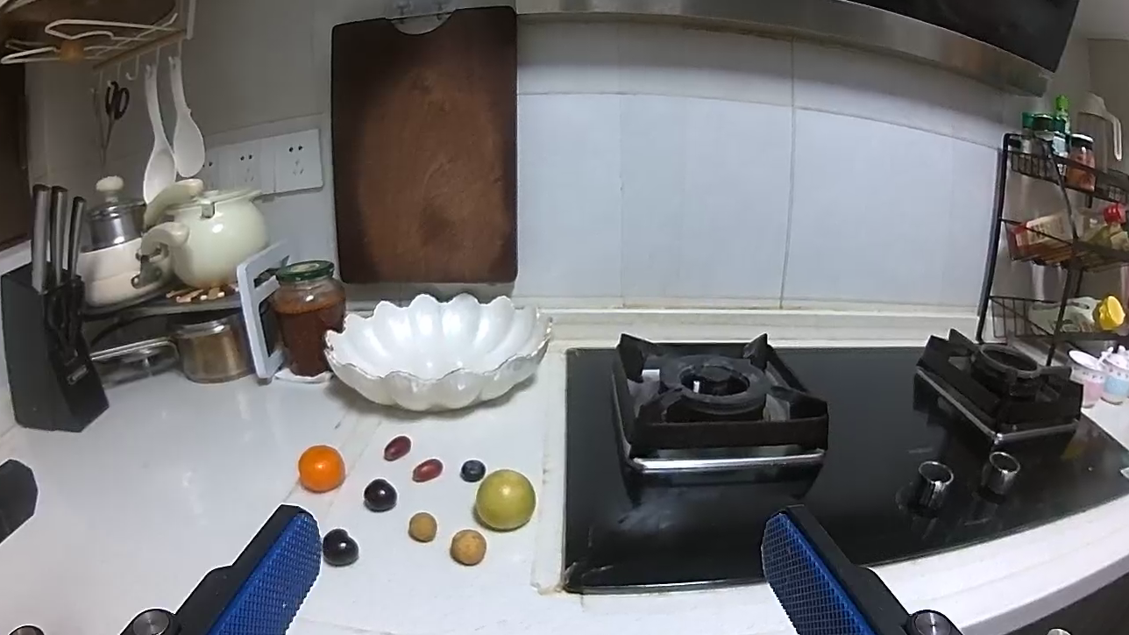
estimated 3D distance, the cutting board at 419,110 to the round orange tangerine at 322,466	48.9 cm
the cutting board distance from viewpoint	68.1 cm
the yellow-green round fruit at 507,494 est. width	4.6 cm
